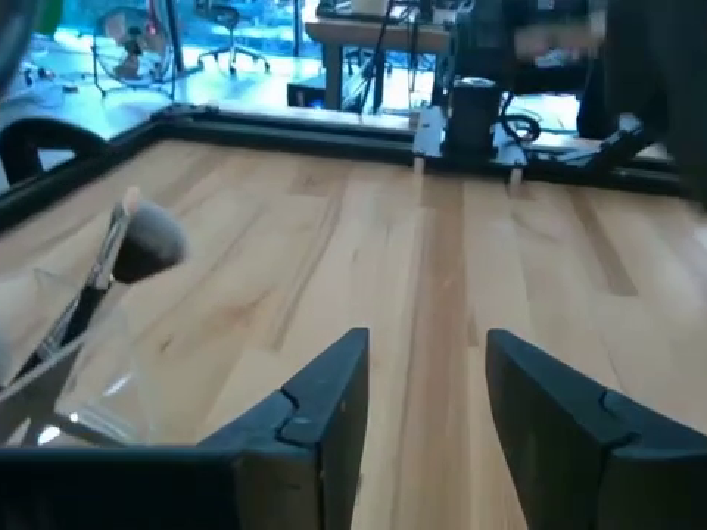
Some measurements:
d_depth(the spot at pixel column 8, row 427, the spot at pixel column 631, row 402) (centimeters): 10.1
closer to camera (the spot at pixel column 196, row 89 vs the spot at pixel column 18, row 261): spot at pixel column 18, row 261
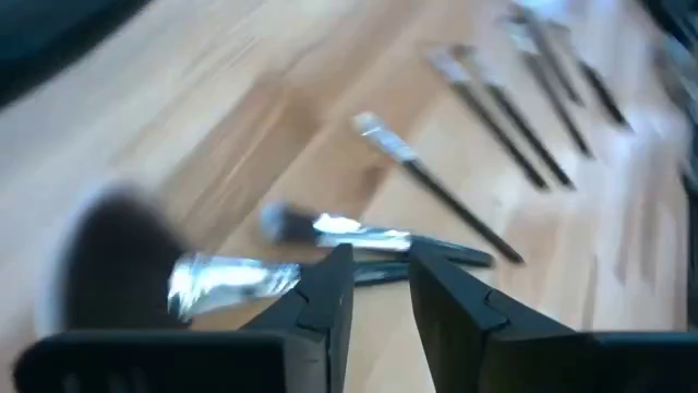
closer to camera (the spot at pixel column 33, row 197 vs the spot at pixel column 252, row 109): spot at pixel column 33, row 197
